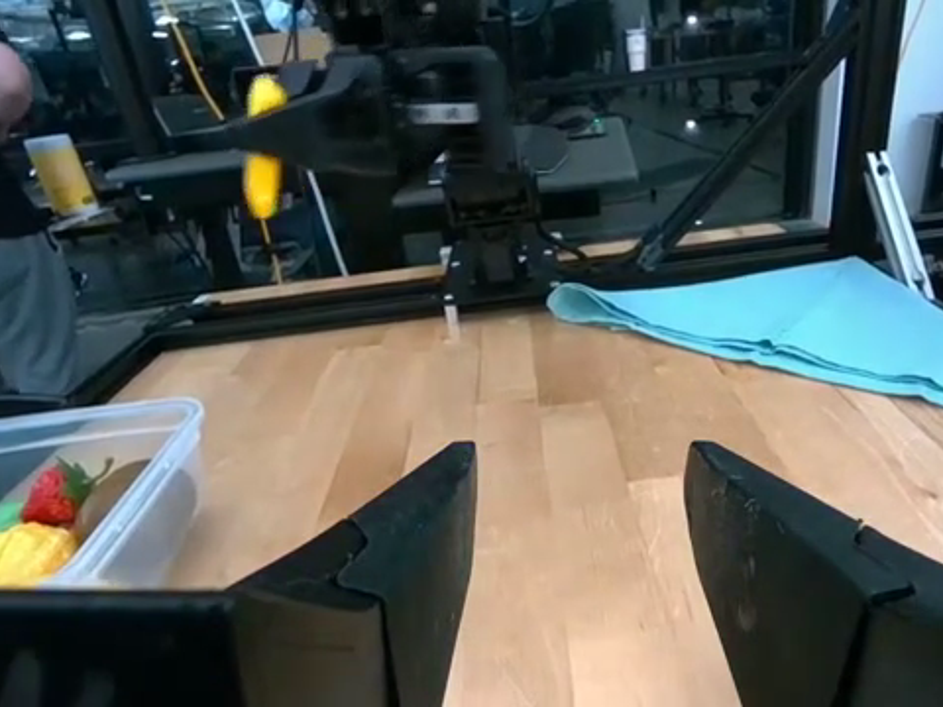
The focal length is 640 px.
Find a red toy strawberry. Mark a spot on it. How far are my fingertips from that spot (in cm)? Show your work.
Where the fingertips would meet: pixel (587, 471), depth ≈ 11.0 cm
Red toy strawberry: pixel (61, 484), depth ≈ 35.5 cm
Forward = object depth - fingertip depth = 35.5 - 11.0 = 24.5 cm
Right of the fingertips ≈ -27.3 cm
Down from the fingertips ≈ 5.1 cm
Total distance = √(forward² + right² + down²) = √(24.5² + (-27.3)² + 5.1²) = 37.0 cm
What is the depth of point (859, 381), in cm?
44.4
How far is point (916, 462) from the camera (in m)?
0.37
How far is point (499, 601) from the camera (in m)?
0.31
